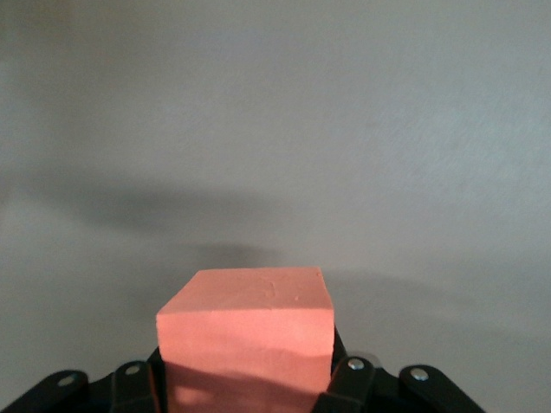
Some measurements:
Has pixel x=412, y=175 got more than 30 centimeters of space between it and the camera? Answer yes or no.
no
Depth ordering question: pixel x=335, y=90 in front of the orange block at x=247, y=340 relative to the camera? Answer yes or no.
no
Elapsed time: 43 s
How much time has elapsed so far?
43 seconds
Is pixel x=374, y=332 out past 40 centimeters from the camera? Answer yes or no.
no
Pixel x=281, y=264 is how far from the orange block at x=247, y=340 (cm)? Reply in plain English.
Straight line: 14.4 centimeters.
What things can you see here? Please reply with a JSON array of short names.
["salmon-pink block", "black gripper fingers", "silver screws", "grey surface"]
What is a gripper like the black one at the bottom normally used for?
It is used to grasp and hold objects.
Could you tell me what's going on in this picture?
A salmon-pink block sits between the black fingers of a gripper, in front of a plain grey surface with soft shadows.
